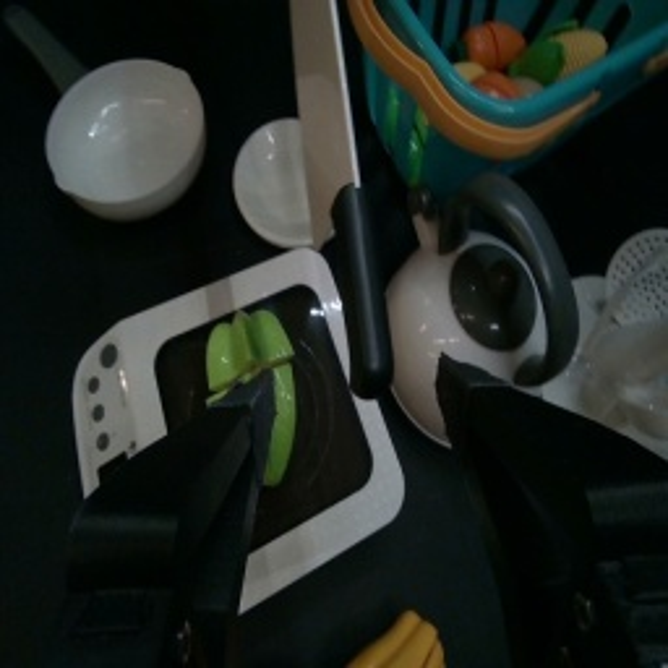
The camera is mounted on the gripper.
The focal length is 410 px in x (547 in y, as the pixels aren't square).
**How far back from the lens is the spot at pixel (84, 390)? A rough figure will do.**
29 centimetres or so.

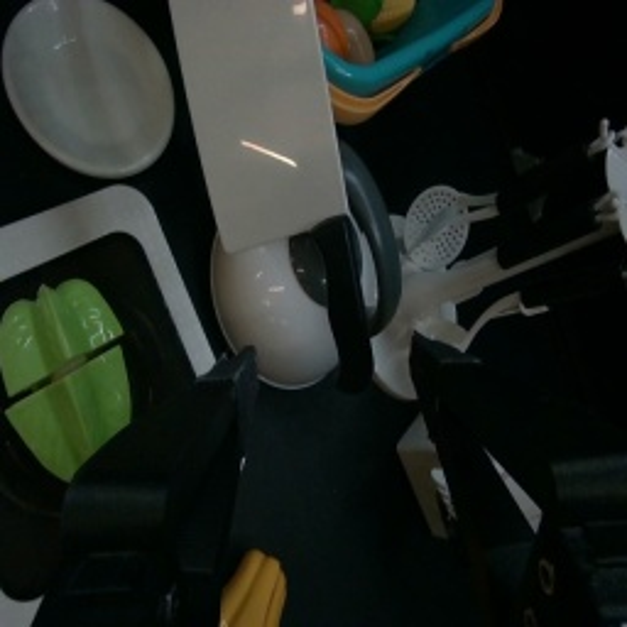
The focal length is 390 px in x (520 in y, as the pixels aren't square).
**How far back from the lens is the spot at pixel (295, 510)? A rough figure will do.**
31 centimetres or so.

